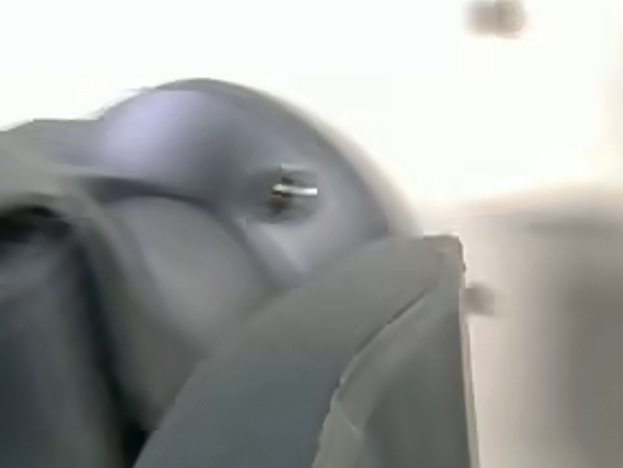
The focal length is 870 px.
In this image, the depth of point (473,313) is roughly 211 mm.
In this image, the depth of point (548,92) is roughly 182 mm.
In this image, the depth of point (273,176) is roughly 201 mm.
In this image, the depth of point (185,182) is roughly 204 mm.
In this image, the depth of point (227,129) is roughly 205 mm.
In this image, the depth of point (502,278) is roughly 203 mm.
